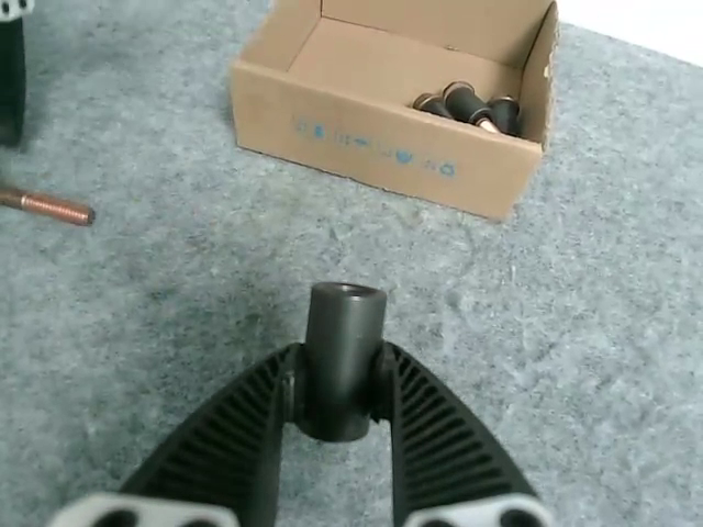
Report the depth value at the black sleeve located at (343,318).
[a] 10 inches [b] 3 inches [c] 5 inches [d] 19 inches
[c] 5 inches
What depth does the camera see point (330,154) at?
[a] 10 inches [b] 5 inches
[a] 10 inches
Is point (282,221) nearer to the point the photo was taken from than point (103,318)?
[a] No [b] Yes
[a] No
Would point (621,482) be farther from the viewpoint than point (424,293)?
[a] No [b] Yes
[a] No
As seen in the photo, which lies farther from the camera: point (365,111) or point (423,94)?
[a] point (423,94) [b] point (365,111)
[a] point (423,94)
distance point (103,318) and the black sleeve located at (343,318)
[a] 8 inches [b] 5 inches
[b] 5 inches
